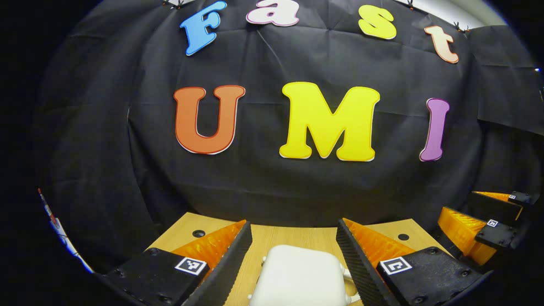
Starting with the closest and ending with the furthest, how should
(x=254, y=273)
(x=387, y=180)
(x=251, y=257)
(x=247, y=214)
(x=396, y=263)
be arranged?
1. (x=396, y=263)
2. (x=254, y=273)
3. (x=251, y=257)
4. (x=387, y=180)
5. (x=247, y=214)

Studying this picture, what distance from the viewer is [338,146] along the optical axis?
572mm

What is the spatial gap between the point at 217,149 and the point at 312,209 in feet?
1.44

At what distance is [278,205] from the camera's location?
64.9cm

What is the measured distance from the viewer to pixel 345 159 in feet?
1.88

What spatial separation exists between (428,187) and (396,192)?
19.0cm

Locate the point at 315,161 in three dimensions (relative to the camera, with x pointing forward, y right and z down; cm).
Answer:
(59.4, 14.8, 3.4)

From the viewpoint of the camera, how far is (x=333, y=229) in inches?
24.71

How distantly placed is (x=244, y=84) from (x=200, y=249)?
24.08 inches

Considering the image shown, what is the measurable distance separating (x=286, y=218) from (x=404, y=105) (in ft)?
2.23

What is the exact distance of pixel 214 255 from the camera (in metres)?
0.09

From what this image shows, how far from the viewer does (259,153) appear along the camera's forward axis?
0.62 meters

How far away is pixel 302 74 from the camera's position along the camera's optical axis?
54.7cm

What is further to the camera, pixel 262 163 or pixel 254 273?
pixel 262 163

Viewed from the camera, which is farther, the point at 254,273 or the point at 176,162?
the point at 176,162

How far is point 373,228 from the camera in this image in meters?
0.58

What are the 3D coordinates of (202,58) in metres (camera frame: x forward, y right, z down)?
(0.597, -0.304, -0.436)
